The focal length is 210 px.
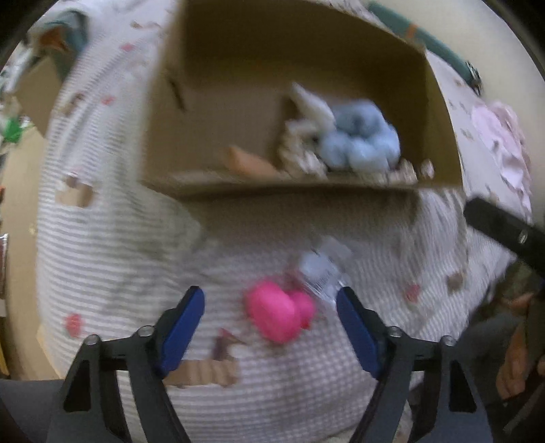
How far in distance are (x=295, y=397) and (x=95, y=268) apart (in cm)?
19.8

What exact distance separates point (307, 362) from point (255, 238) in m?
0.109

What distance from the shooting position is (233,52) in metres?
0.176

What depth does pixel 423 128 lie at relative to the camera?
0.610ft

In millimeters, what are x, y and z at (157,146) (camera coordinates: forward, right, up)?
(98, -63, 48)

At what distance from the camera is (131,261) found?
0.462ft

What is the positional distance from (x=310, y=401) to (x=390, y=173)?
20.2 cm

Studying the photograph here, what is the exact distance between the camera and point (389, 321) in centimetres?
16.6

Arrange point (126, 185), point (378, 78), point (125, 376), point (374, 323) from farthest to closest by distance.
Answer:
point (378, 78)
point (126, 185)
point (125, 376)
point (374, 323)

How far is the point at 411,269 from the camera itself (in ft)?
0.616

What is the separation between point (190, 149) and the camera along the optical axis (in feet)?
0.584

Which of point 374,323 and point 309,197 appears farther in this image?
point 309,197

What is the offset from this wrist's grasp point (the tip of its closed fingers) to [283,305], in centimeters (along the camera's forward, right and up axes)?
(0.1, 0.9, -1.3)

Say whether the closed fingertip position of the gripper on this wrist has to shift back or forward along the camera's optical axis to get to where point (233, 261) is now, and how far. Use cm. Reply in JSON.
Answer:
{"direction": "forward", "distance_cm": 2.8}

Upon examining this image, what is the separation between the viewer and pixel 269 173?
17.9cm

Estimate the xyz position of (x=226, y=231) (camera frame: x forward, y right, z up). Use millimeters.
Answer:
(161, -34, 0)

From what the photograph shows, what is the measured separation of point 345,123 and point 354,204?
0.081 m

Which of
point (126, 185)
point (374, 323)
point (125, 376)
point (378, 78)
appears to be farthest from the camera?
point (378, 78)

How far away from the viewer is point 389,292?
179mm

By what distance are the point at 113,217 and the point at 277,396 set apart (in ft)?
0.649

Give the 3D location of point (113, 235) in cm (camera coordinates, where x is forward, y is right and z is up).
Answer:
(14.3, -13.3, -0.3)

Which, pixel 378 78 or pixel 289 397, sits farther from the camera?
pixel 378 78

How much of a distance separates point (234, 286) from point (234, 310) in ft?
0.066

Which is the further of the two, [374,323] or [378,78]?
[378,78]

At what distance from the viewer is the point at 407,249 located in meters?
0.192

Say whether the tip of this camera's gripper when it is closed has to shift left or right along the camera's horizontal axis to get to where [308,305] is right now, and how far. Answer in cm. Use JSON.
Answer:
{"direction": "right", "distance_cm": 2.9}

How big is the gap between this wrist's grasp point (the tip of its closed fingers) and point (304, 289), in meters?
0.039
